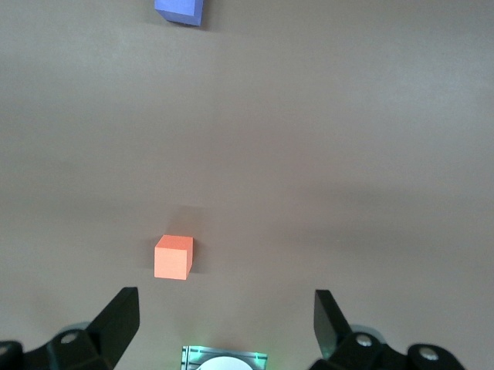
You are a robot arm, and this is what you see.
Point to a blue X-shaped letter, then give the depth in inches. This photo doesn't show any blue X-shaped letter.
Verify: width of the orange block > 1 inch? yep
